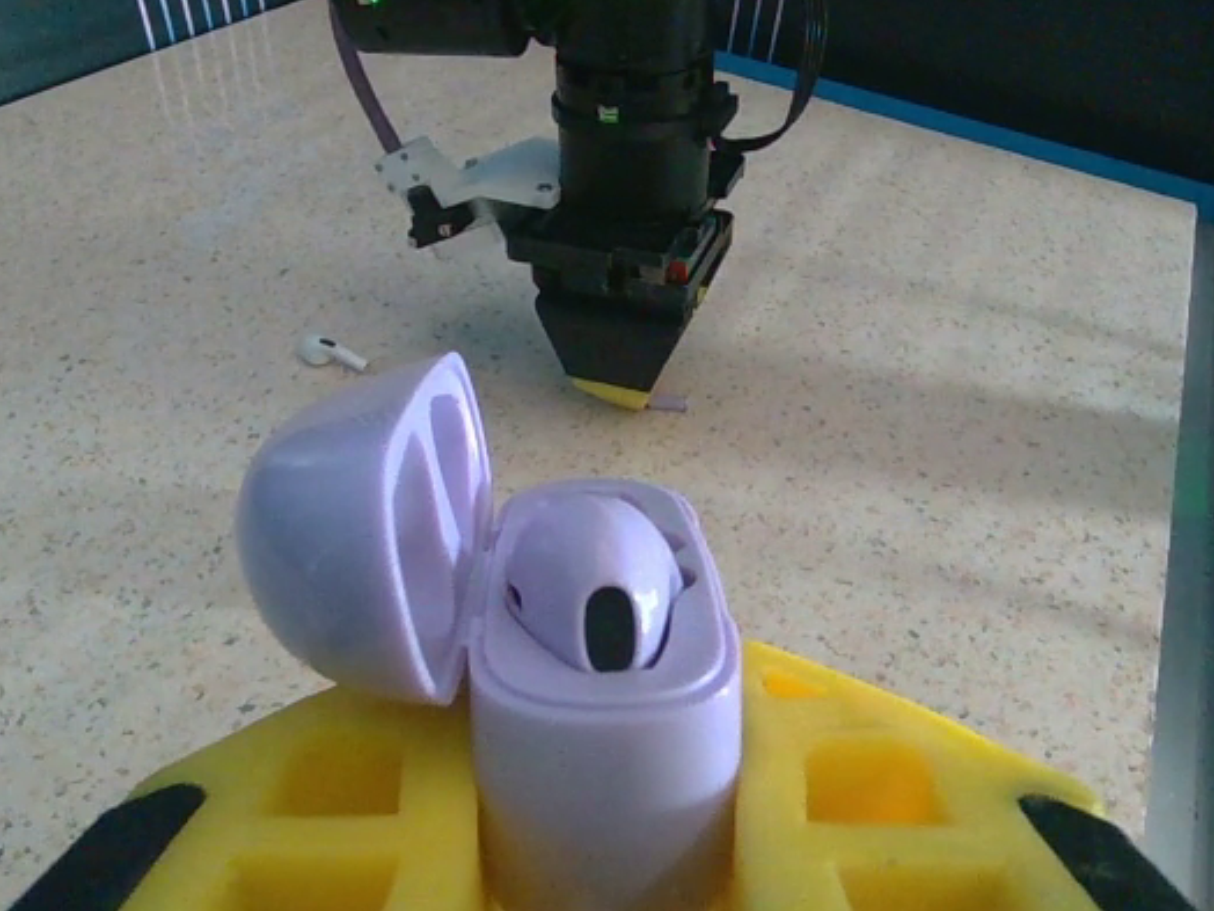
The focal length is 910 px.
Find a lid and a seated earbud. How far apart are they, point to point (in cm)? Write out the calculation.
Lid: at (367, 497), depth ~ 5.9 cm
Seated earbud: at (591, 573), depth ~ 6.3 cm
Difference in the image plane ~ 1.6 cm
Depth difference = 6.3 - 5.9 = 0.4 cm
Total distance = sqrt(difference in the image plane**2 + depth difference**2) = sqrt(1.6**2 + 0.4**2) = 1.6 cm
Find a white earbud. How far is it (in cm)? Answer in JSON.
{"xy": [320, 351], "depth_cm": 40.3}
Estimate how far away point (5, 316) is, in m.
0.421
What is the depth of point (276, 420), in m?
0.380
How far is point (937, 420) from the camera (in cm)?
40.7
